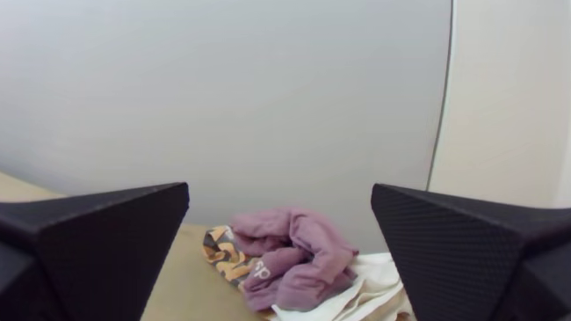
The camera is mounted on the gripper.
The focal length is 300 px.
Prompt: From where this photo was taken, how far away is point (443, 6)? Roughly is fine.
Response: Around 686 millimeters.

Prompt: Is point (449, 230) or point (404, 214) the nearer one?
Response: Point (449, 230).

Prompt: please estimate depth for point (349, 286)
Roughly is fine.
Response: Around 328 millimeters.

